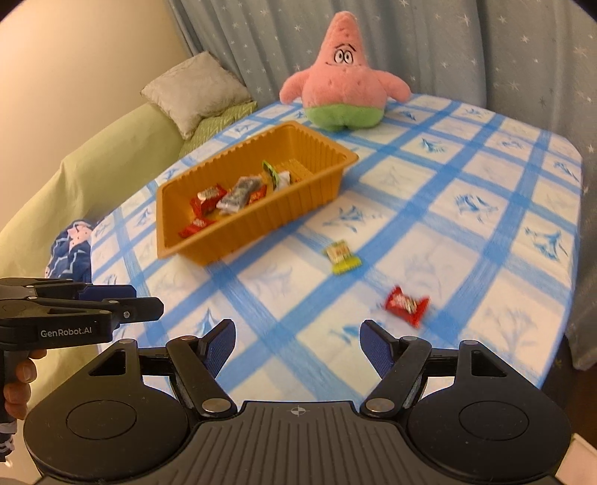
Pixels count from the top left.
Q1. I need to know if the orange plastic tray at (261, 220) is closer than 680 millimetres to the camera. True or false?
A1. True.

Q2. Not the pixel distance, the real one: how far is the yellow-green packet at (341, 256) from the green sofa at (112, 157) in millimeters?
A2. 1360 millimetres or so.

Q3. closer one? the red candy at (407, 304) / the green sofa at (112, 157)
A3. That would be the red candy.

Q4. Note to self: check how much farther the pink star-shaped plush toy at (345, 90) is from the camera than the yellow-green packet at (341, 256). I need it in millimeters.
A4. Something like 120 millimetres.

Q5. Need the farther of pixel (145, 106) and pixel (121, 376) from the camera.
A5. Pixel (145, 106) is more distant.

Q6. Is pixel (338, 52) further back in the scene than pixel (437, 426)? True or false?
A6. True.

